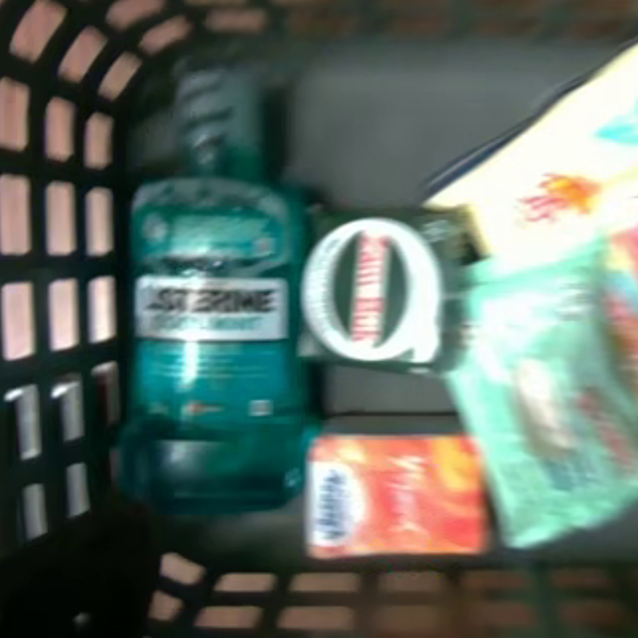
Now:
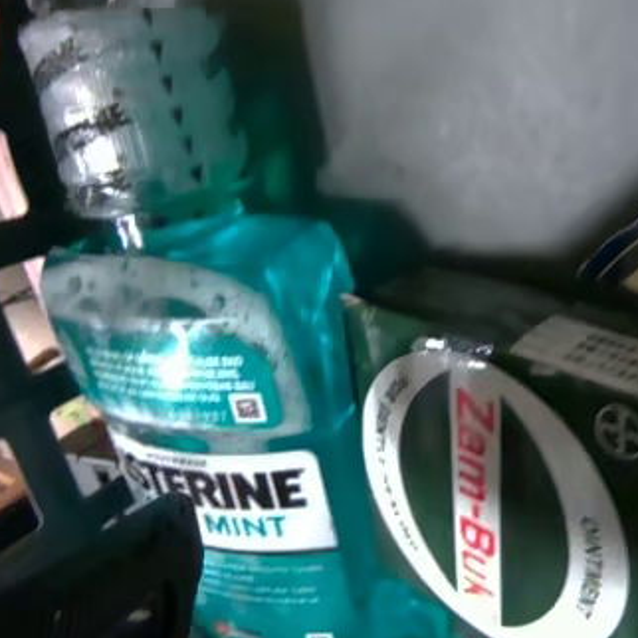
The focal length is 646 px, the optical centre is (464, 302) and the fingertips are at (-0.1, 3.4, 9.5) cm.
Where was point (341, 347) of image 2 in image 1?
[303, 232]
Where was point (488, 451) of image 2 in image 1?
[381, 258]
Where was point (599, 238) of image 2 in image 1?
[411, 197]
